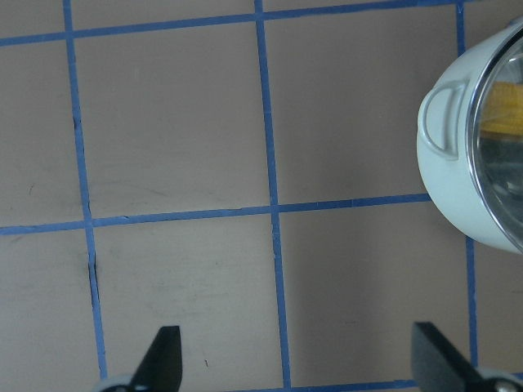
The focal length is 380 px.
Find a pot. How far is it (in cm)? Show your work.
Position in the image: (446, 164)
Edge pixels: (469, 49), (469, 237)
Size in pixels = 237 − 49 = 188 px
Physical size ≈ 19.4 cm
Depth = focal length × physical size ÷ size in pixels = 380 × 19.4 ÷ 188 = 39.2 cm
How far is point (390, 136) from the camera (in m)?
0.47
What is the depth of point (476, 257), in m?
0.47
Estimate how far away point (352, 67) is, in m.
0.46
